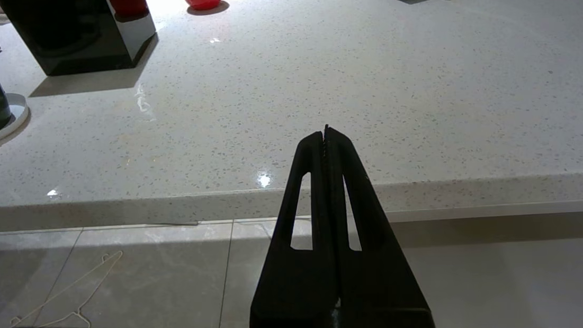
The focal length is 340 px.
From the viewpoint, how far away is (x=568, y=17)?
51.1 cm

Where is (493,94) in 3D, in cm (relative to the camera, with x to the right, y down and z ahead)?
(23.3, -8.0, 38.5)

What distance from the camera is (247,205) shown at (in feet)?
1.01

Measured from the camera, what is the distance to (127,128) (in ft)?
1.26

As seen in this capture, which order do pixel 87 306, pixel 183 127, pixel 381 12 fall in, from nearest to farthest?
pixel 183 127, pixel 381 12, pixel 87 306

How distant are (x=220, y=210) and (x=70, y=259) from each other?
4.035 ft

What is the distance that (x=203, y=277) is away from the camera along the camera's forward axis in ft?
3.87

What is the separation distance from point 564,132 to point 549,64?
14.0 centimetres

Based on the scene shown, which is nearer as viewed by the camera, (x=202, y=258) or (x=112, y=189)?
(x=112, y=189)

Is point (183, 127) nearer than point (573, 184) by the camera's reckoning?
No

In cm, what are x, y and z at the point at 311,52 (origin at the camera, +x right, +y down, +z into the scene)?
(2.8, -16.0, 48.5)

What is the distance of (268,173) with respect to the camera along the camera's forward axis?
31.8 centimetres

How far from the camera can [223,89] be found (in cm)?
42.7

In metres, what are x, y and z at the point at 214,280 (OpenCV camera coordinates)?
(-0.261, 0.394, 1.170)

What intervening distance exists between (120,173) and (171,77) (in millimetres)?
178

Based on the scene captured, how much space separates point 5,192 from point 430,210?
0.40m

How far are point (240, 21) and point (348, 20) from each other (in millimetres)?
183

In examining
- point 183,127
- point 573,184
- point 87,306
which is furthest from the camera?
point 87,306

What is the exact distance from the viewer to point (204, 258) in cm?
121.8

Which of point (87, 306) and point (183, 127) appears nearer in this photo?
point (183, 127)

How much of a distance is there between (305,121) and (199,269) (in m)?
0.99

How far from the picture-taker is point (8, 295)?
1154mm

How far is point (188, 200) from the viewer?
305 mm
